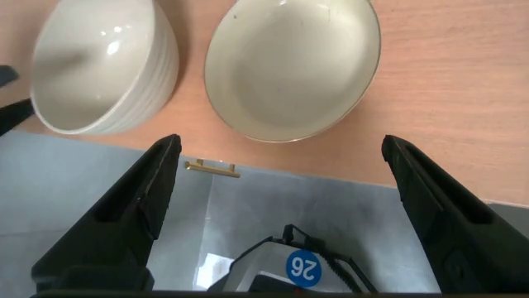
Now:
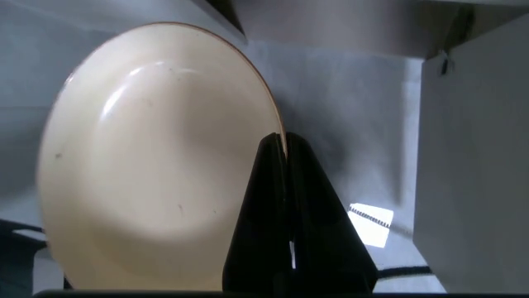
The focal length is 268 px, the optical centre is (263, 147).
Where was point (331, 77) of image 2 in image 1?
[376, 199]
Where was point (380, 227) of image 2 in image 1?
out of view
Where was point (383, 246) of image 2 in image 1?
out of view
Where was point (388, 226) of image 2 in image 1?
out of view
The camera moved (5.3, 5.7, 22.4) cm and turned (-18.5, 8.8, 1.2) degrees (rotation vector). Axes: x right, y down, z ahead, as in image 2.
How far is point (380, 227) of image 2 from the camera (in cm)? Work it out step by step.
Match in image 1: out of view, so can't triangulate
Estimated depth ≈ 74.8 cm
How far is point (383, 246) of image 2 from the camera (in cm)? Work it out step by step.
Match in image 1: out of view, so can't triangulate
Estimated depth ≈ 76.0 cm
